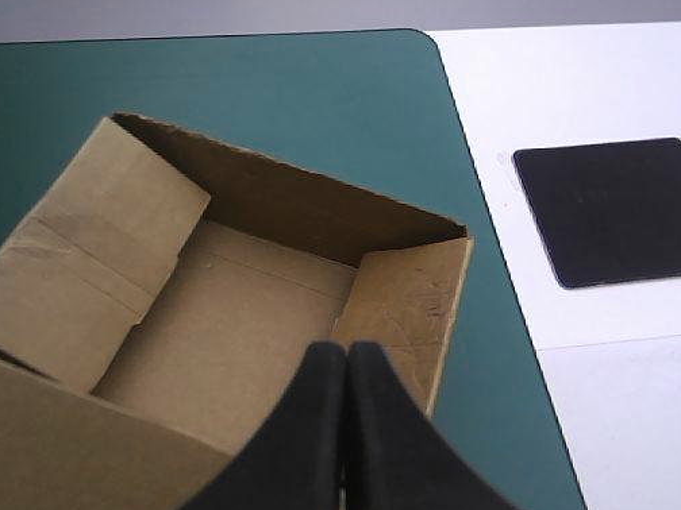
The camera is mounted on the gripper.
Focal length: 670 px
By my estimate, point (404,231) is 0.473 meters from the camera.
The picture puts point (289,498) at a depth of 0.074 meters.
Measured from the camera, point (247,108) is 0.626 meters away.
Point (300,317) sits 0.528 meters from the camera.
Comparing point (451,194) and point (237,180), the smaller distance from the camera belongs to point (237,180).
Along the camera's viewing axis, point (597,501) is 0.485 meters out.
